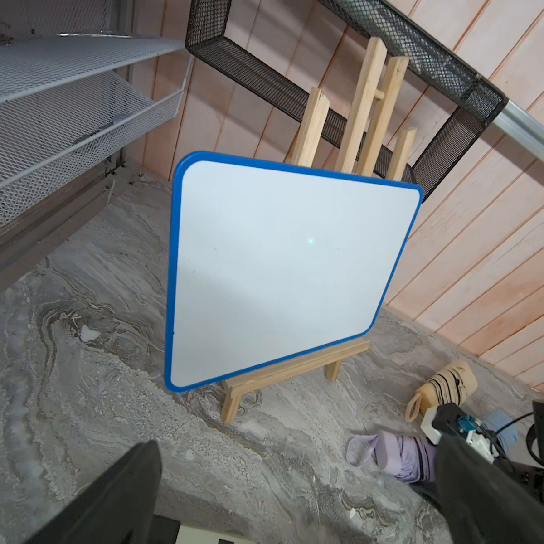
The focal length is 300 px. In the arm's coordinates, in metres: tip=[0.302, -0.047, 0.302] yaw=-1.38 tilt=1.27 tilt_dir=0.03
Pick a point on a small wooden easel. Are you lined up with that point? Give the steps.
Small wooden easel: at (304, 361)
Where the gripper would land if lowered vertically: (159, 542)
Offset right in the picture ≈ 0.106 m
Offset up in the picture ≈ 0.154 m
Picture right, in the arm's axes = (cos(yaw), sin(yaw)) = (cos(-1.38), sin(-1.38)) = (0.190, -0.982)
Picture up, in the arm's axes = (-sin(yaw), cos(yaw)) = (0.982, 0.190)
Move = offset right × picture right + offset up × picture up = 0.106 × (0.190, -0.982) + 0.154 × (0.982, 0.190) = (0.171, -0.075) m
Goal = tip + move = (0.302, -0.047) + (0.171, -0.075) = (0.473, -0.122) m
Distance to move = √(0.171² + (-0.075)²) = 0.187 m
Lined up (within 0.02 m)? 0.187 ≥ 0.02, so no
